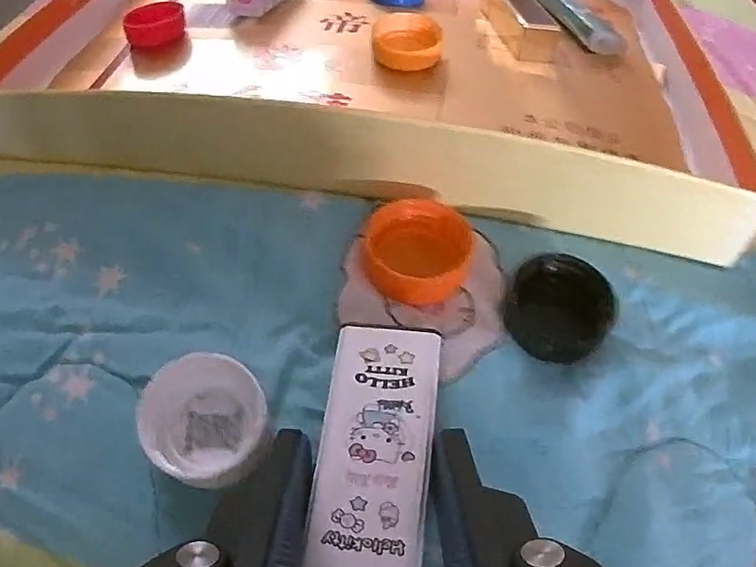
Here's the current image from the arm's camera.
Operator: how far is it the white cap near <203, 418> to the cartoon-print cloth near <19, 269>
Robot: 0.087 meters
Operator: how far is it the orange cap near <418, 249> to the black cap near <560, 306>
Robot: 0.043 meters
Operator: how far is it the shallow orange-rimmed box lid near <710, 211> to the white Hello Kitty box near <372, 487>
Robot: 0.130 meters
